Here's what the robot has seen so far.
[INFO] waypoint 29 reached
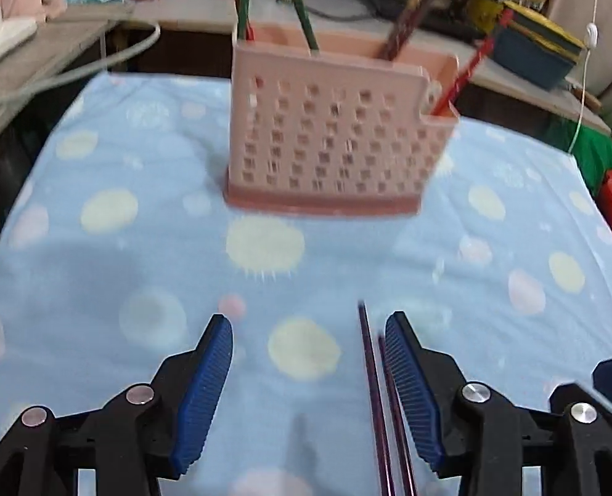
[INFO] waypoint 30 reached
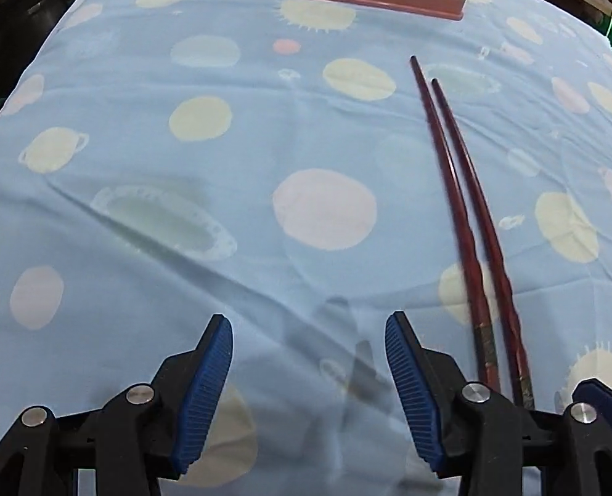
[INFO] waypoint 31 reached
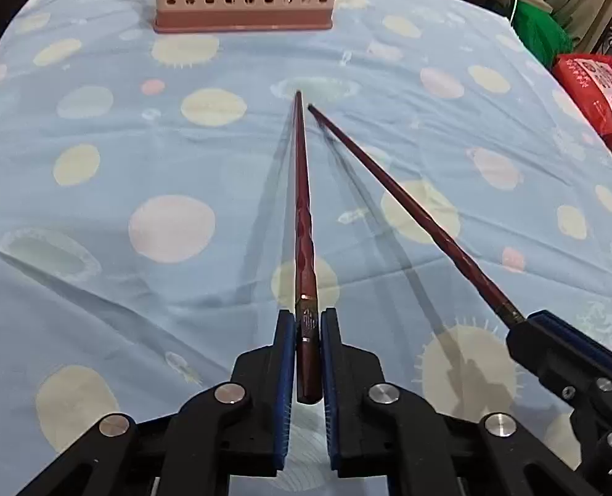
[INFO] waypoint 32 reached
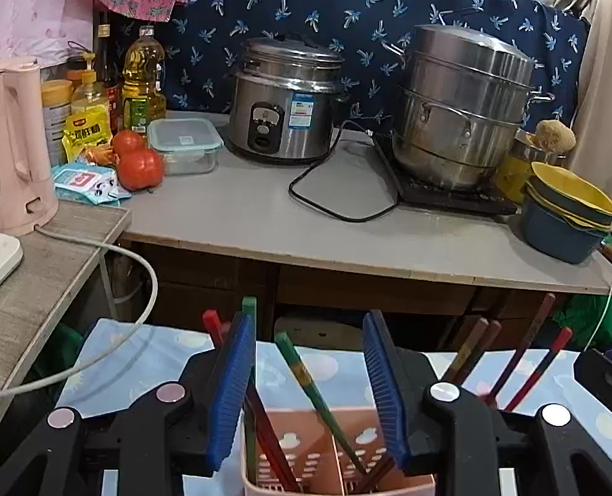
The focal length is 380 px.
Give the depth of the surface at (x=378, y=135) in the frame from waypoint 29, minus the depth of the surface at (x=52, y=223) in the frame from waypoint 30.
124 mm
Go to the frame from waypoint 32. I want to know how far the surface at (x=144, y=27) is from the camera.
~691 mm
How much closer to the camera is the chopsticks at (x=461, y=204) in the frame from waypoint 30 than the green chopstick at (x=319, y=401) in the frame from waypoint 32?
36 mm
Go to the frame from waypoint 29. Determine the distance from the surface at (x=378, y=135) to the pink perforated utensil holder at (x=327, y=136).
~40 mm
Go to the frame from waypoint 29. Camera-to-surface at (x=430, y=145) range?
~293 mm
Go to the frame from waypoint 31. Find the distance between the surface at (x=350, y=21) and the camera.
~365 mm
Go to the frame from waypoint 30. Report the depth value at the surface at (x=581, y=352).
~154 mm
